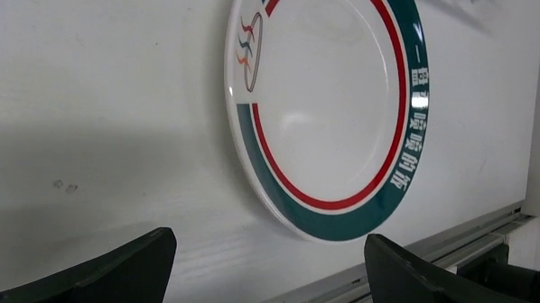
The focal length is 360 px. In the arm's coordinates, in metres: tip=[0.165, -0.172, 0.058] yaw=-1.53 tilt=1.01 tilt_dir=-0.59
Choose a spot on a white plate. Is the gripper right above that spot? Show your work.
White plate: pixel (327, 60)
Going straight down, the gripper lands at: (202, 220)
Error right in the picture ≈ 0.087 m
Error up in the picture ≈ 0.095 m
Picture right, in the arm's axes = (cos(yaw), sin(yaw)) = (cos(-1.53), sin(-1.53)) = (0.041, -0.999)
Picture up, in the arm's axes = (-sin(yaw), cos(yaw)) = (0.999, 0.041)
Move = error right · picture right + error up · picture up = 0.087 · (0.041, -0.999) + 0.095 · (0.999, 0.041) = (0.098, -0.083) m
New position = tip + move = (0.165, -0.172) + (0.098, -0.083) = (0.263, -0.255) m
Length of the move = √(0.098² + (-0.083)²) = 0.128 m
Lined up (within 0.02 m)? 0.128 ≥ 0.02, so no
